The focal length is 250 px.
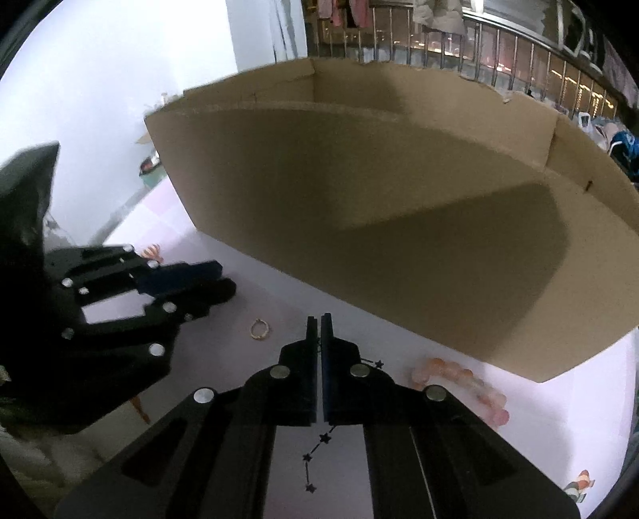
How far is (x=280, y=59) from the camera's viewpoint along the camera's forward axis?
994 millimetres

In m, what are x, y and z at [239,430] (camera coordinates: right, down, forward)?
(-0.020, 0.044, 0.052)

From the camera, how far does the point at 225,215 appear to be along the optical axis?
16.4cm

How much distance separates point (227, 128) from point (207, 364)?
5.56 inches

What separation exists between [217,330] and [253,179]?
10.4cm

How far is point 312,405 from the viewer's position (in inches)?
2.67

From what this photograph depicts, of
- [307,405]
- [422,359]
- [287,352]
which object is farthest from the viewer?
[422,359]

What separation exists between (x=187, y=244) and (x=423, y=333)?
0.699ft

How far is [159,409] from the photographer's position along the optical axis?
0.123 meters

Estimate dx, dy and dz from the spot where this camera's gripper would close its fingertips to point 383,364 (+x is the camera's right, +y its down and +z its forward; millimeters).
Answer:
(39, 22, 4)

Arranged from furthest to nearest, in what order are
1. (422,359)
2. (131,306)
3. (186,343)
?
(131,306)
(186,343)
(422,359)

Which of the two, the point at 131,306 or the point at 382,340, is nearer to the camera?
the point at 382,340

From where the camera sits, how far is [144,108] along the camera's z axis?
3.177 ft

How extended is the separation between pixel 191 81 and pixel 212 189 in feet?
5.039

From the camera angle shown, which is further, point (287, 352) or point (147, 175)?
point (147, 175)

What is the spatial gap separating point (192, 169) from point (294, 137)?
0.094 m

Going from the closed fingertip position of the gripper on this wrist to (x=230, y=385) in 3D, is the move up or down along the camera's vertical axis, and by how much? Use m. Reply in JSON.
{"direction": "down", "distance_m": 0.038}

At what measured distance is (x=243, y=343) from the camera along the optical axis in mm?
150

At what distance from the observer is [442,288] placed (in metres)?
0.102

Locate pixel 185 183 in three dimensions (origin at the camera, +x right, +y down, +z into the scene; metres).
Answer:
(-0.100, -0.062, 0.162)

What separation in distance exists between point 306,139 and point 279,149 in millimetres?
16

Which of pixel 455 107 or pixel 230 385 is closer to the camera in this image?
pixel 230 385

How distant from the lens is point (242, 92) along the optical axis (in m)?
0.180

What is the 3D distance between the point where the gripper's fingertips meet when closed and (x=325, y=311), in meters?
0.031

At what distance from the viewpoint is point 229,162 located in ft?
0.385

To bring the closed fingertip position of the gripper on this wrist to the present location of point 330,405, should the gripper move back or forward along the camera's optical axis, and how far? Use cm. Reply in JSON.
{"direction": "back", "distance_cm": 6.2}

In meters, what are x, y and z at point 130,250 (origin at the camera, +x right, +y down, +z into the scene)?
(-0.129, -0.010, 0.136)
